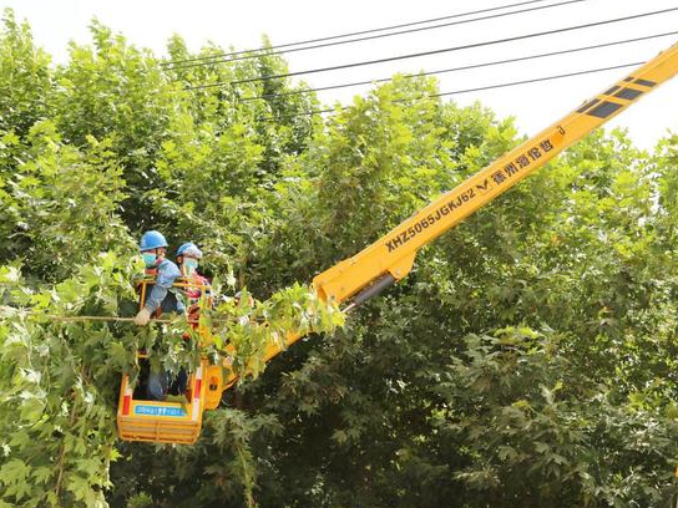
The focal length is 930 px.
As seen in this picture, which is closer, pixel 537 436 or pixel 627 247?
pixel 537 436

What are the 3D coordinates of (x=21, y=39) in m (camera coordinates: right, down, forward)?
(-5.97, -4.04, 17.64)

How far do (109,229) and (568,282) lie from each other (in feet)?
20.2

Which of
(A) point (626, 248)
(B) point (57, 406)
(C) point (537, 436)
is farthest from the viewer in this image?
(A) point (626, 248)

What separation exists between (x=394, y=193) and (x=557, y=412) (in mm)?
4119

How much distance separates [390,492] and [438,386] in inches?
69.1

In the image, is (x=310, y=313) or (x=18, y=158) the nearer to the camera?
(x=310, y=313)

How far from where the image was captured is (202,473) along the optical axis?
488 inches

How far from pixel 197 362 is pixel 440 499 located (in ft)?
19.7

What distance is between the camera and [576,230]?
13338 mm

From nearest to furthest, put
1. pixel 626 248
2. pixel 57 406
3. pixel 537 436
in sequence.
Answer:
pixel 57 406, pixel 537 436, pixel 626 248

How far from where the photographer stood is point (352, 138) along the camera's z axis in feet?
41.1

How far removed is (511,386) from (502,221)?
243 cm

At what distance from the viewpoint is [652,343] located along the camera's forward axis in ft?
42.6

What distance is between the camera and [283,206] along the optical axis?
1321cm

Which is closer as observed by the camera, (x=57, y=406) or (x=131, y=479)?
(x=57, y=406)

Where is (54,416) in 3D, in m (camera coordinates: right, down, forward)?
(-2.25, 1.29, 7.41)

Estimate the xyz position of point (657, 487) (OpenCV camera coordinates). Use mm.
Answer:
(3672, 2695, 10719)

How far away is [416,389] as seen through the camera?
1342 cm

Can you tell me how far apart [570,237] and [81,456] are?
807 cm

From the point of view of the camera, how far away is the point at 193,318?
7.71m

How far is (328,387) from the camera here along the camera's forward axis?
40.2ft

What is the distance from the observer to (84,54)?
51.2 feet
